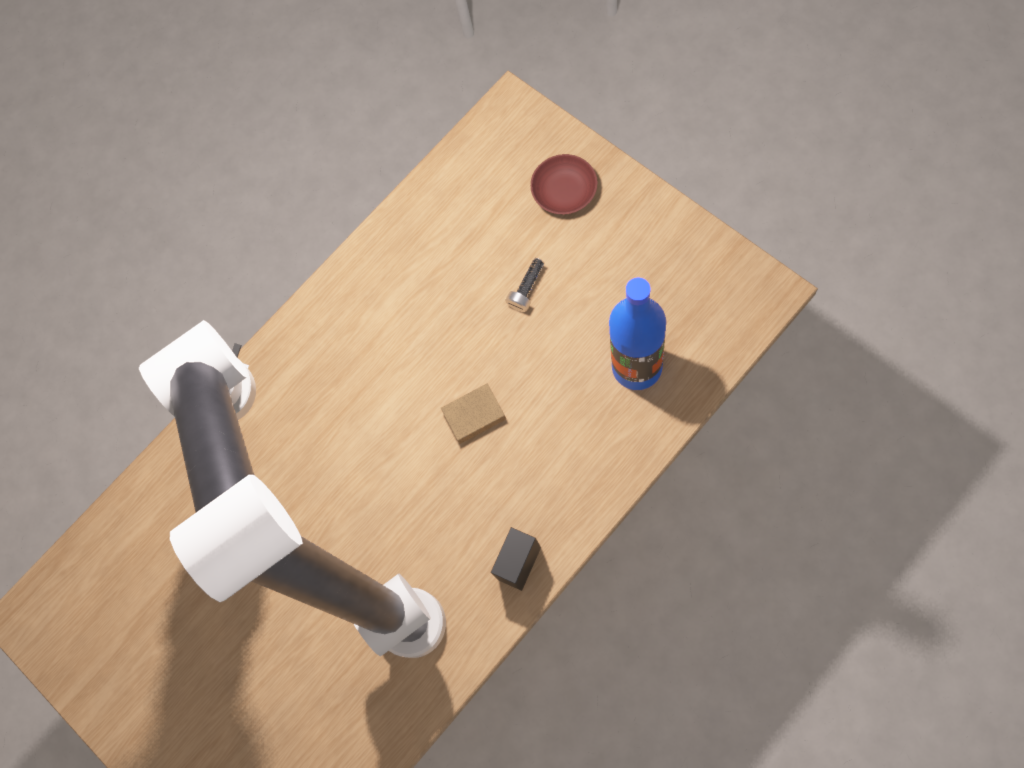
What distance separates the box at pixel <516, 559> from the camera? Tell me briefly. Somewhere near 4.6 ft.
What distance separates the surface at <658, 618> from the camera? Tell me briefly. Somewhere near 7.3 ft.
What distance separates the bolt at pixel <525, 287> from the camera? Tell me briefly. Somewhere near 5.2 ft.
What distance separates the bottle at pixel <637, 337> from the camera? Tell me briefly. Somewhere near 4.4 ft.
